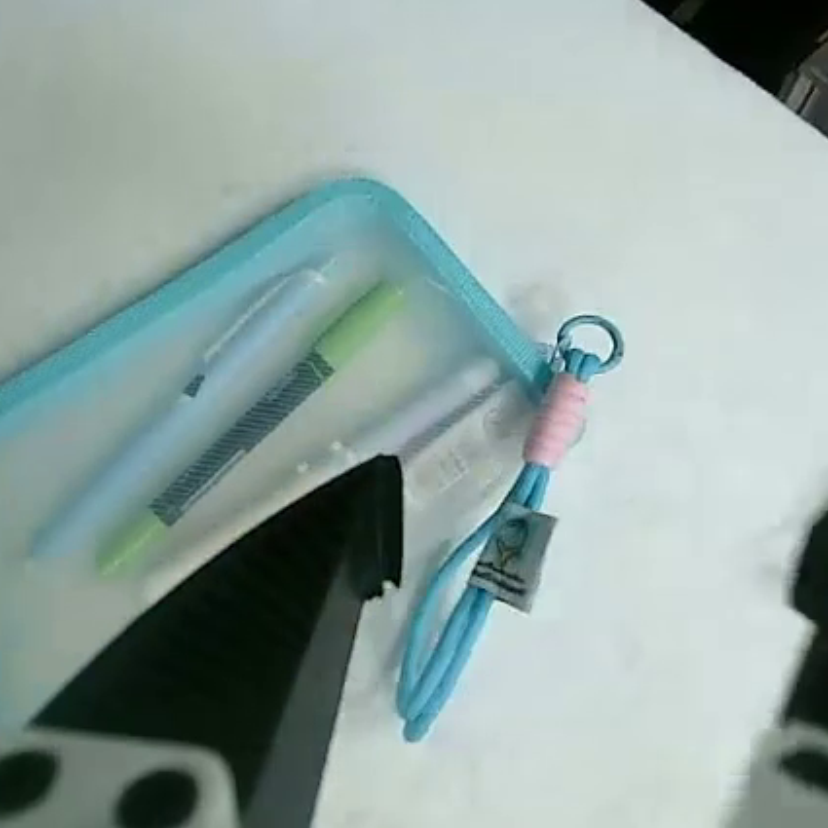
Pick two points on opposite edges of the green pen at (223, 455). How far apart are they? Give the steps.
Actual size: about 14.2 cm
Edge pixels: (102, 574), (397, 287)
Apparent size = sqrt((397 - 102)^2 + (574 - 287)^2) = 412 px
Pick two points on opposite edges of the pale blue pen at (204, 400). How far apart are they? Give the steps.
Actual size: about 13.0 cm
Edge pixels: (61, 554), (322, 275)
Apparent size = sqrt((322 - 61)^2 + (554 - 275)^2) = 382 px
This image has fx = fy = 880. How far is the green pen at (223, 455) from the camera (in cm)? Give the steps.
Distance from the camera = focal length * actual size / apparent size = 880 * 14.2 / 412 = 30.3 cm
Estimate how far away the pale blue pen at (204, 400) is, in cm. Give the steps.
Distance from the camera = focal length * actual size / apparent size = 880 * 13.0 / 382 = 29.9 cm
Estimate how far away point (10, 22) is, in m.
0.327
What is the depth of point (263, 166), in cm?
33.4
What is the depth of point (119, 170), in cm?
32.2
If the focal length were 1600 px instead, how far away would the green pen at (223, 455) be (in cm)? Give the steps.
Distance from the camera = focal length * actual size / apparent size = 1600 * 14.2 / 412 = 55.1 cm
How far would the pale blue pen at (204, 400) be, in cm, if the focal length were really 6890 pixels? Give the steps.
Distance from the camera = focal length * actual size / apparent size = 6890 * 13.0 / 382 = 234.5 cm
